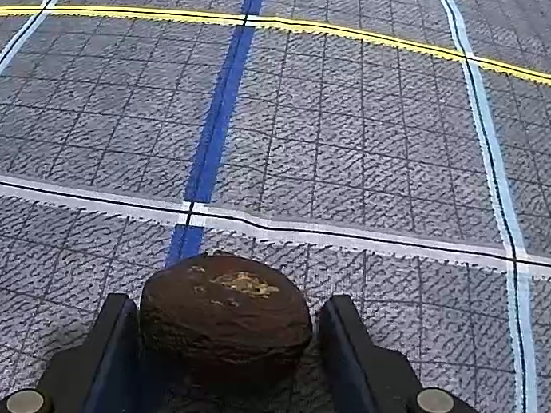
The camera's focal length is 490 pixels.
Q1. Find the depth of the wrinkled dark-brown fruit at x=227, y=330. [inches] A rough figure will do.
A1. Approximately 4 inches

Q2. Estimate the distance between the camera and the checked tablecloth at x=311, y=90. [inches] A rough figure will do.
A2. Approximately 7 inches

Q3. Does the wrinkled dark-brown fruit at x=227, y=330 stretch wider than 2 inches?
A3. No

